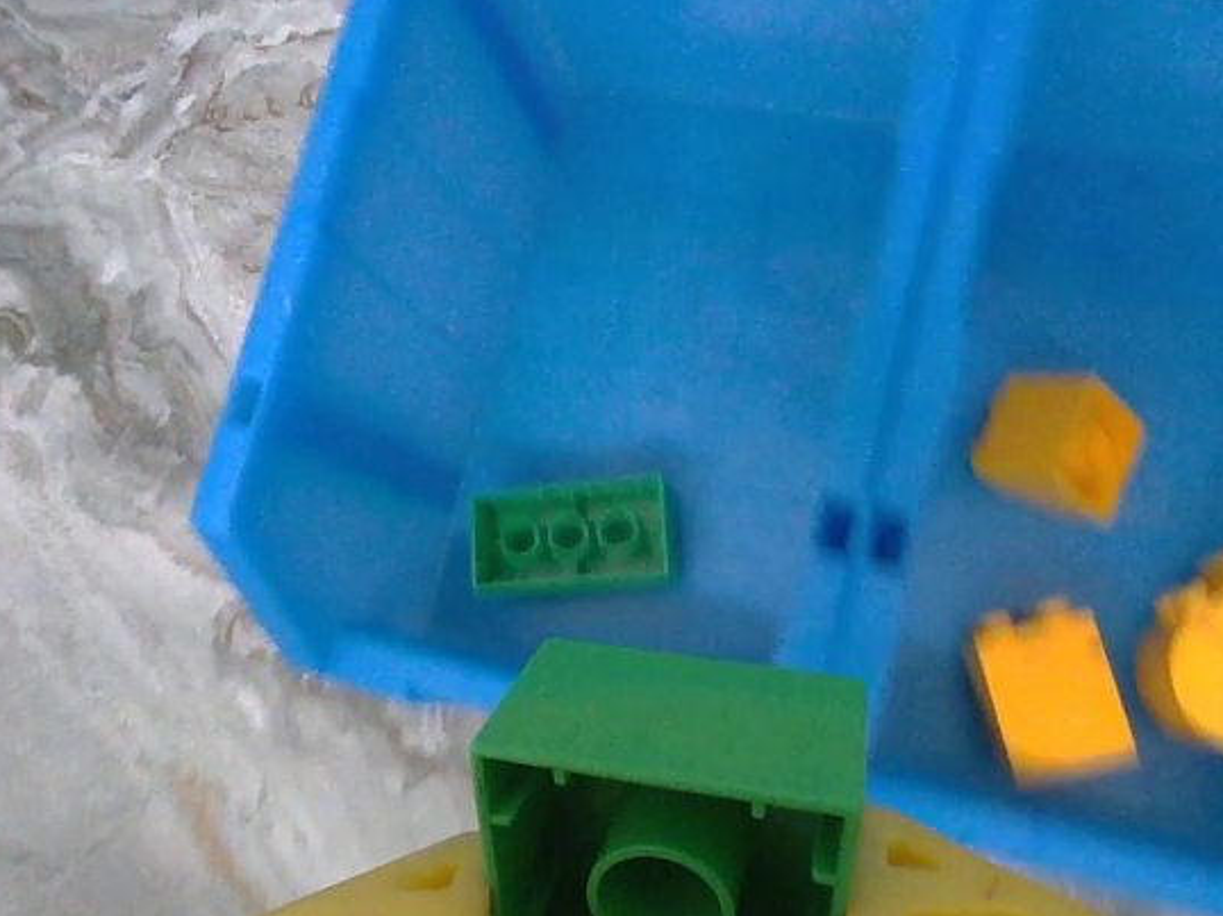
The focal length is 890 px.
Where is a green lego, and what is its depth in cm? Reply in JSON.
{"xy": [637, 753], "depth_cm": 7.1}
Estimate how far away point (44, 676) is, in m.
0.343
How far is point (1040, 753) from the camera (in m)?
0.235
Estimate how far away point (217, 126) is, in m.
0.365
